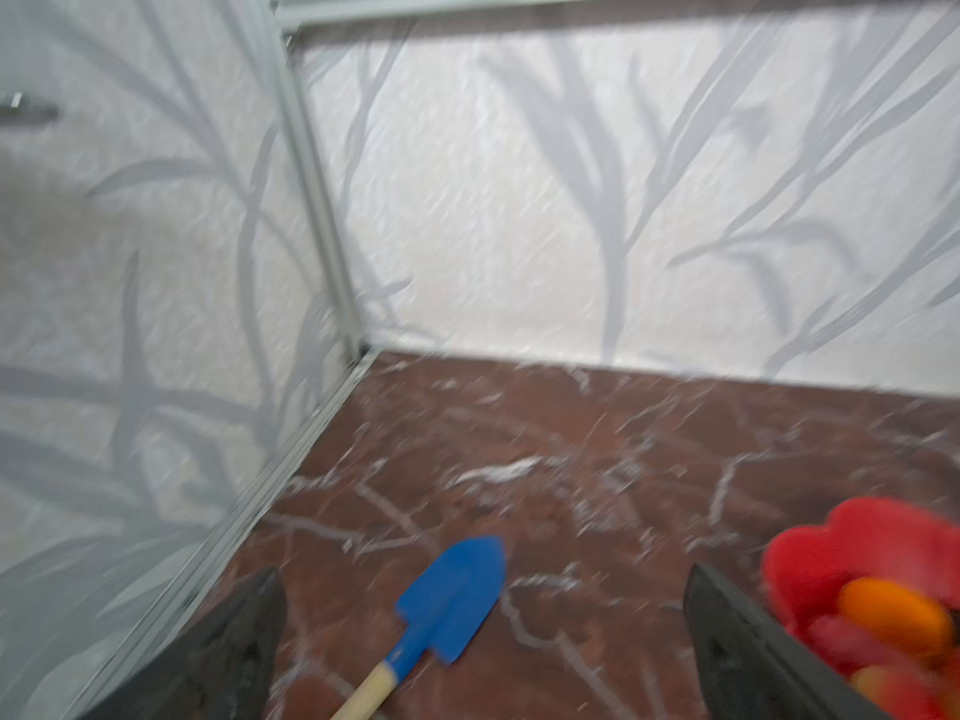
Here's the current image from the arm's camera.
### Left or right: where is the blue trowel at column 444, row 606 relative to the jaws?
left

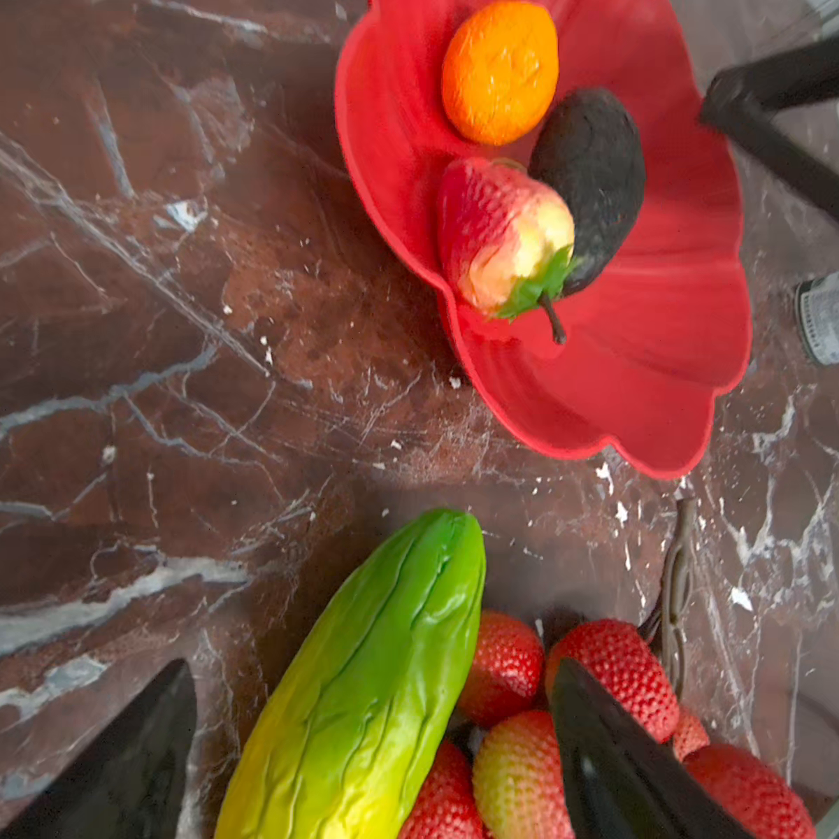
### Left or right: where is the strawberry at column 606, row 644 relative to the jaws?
right

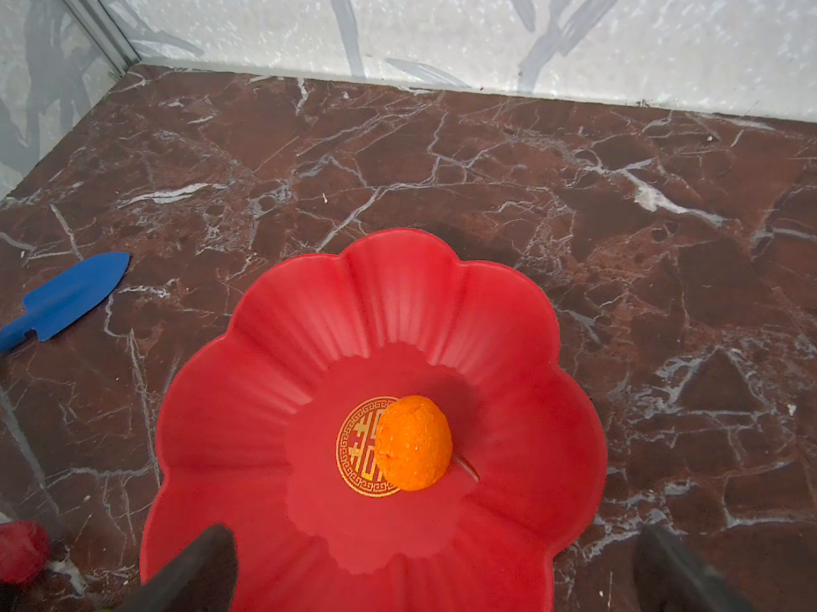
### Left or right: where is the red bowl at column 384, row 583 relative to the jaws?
left

